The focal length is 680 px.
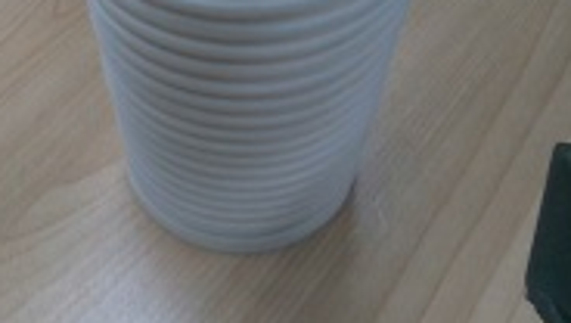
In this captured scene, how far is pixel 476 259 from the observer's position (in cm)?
20.2

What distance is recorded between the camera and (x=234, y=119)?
0.471 ft

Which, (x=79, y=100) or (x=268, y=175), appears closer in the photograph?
(x=268, y=175)

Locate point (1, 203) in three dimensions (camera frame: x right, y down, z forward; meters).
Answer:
(-0.088, 0.013, 0.200)

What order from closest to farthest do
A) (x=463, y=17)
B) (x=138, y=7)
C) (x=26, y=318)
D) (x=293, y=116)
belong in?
1. (x=138, y=7)
2. (x=293, y=116)
3. (x=26, y=318)
4. (x=463, y=17)

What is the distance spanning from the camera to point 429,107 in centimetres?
23.1

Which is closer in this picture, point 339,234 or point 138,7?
point 138,7

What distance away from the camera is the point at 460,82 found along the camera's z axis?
23.7 centimetres

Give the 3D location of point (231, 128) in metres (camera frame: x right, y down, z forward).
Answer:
(-0.012, -0.007, 0.146)

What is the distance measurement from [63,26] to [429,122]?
0.13m

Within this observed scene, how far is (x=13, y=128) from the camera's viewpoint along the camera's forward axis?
0.705 feet

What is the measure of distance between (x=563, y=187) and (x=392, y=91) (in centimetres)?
15.8

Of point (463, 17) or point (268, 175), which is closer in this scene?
point (268, 175)

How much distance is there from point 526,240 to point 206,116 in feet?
0.37

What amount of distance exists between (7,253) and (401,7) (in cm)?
13.0

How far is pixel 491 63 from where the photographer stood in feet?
0.80

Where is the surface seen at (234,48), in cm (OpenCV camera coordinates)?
(-1.0, -2.1, 12.5)

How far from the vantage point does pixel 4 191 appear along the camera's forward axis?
0.20 meters

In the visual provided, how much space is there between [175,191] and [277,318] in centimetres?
4.6

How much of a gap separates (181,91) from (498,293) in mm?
112

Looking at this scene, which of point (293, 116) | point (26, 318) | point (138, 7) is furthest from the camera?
point (26, 318)

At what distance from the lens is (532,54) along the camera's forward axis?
246 mm

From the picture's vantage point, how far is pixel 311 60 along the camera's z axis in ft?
0.43
